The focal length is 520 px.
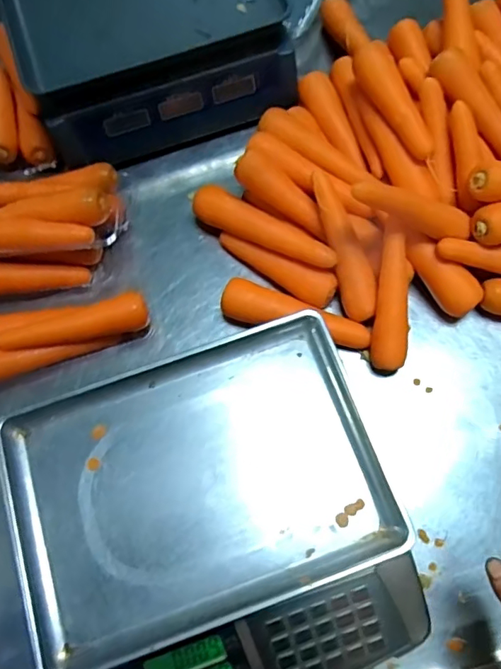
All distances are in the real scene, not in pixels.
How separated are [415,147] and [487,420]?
333mm

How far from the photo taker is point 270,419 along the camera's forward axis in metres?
0.509

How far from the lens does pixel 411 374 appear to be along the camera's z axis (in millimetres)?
620

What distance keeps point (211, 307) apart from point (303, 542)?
1.043ft

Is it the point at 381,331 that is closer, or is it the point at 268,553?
the point at 268,553

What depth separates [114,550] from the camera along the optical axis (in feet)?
1.550

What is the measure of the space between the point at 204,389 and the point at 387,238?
0.271 meters

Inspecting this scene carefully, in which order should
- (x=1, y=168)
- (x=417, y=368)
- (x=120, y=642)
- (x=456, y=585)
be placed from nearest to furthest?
(x=120, y=642), (x=456, y=585), (x=417, y=368), (x=1, y=168)

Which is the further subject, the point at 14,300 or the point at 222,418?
the point at 14,300

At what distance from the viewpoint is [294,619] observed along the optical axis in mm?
472

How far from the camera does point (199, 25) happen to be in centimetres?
66.3

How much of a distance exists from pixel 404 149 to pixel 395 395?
0.295m

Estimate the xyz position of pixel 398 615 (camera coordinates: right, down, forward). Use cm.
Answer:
(14.1, 26.9, 48.5)

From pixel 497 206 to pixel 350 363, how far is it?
0.797ft

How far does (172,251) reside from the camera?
70.2 centimetres

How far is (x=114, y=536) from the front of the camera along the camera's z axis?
1.568ft

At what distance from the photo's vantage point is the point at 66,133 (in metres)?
0.677

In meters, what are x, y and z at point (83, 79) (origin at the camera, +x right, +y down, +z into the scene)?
(-0.198, -0.301, 0.635)

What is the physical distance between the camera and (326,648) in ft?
1.577

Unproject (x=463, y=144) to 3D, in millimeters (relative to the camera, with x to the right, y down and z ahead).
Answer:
(247, -219, 601)

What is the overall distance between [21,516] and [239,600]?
8.48 inches

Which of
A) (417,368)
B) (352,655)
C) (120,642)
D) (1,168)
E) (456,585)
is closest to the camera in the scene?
(120,642)
